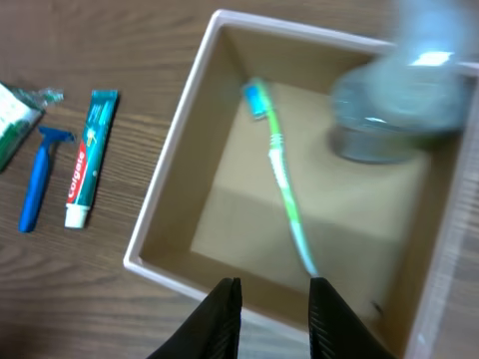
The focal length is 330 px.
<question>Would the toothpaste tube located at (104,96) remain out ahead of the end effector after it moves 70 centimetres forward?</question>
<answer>no</answer>
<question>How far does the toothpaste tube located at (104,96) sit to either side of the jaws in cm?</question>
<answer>left 17.7 centimetres</answer>
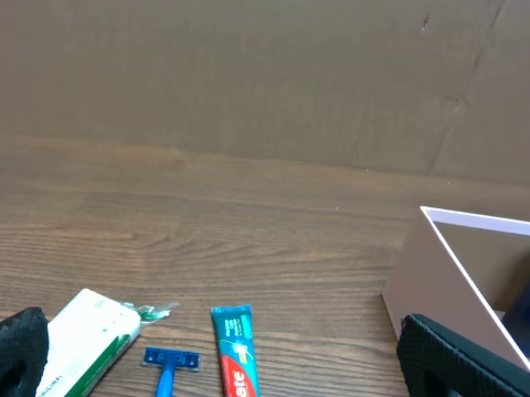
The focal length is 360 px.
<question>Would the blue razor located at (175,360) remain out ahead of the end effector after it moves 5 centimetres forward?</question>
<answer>yes</answer>
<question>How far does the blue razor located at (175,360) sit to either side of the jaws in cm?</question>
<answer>left 3.7 centimetres</answer>
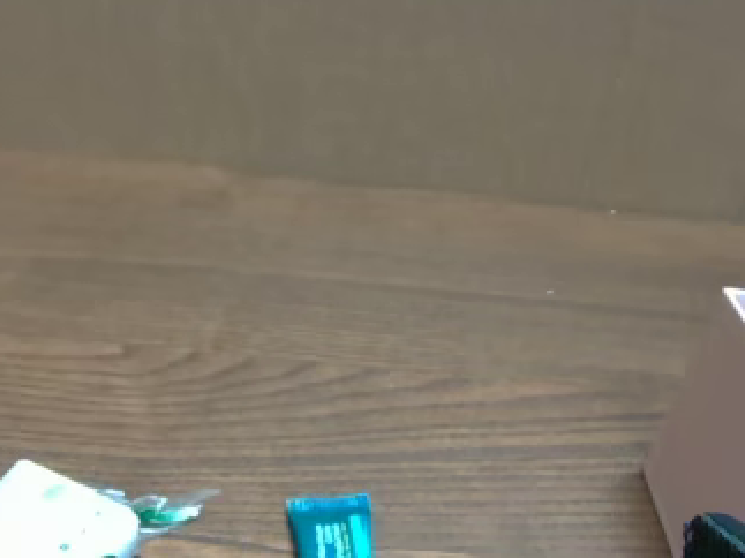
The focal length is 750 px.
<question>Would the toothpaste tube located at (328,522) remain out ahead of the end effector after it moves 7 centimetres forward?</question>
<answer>yes</answer>
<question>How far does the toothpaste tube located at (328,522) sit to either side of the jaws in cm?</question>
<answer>right 0.4 centimetres</answer>
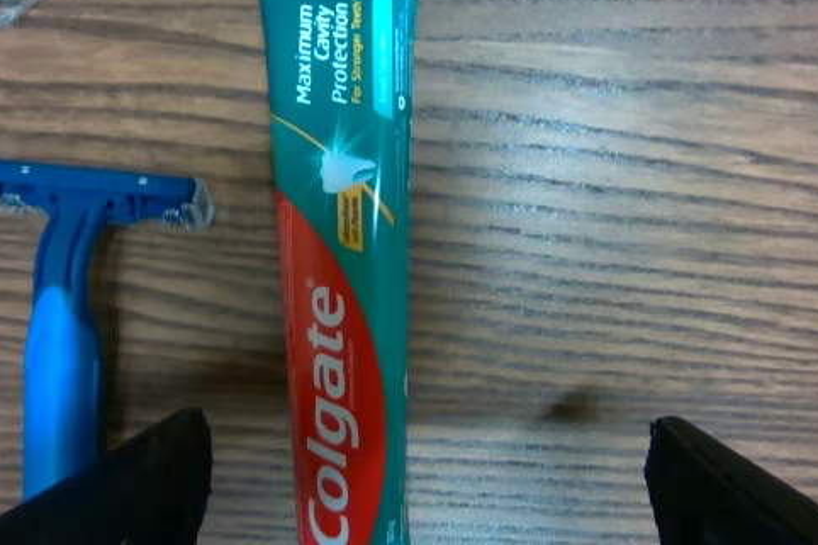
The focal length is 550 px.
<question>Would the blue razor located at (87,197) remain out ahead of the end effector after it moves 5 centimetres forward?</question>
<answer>no</answer>
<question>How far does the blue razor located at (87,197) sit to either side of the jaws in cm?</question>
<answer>left 6.5 centimetres</answer>
